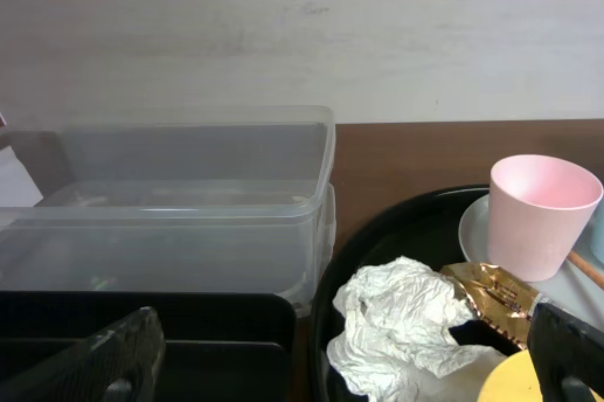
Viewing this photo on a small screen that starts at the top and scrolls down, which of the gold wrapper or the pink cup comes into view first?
the pink cup
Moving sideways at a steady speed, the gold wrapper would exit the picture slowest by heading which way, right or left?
left
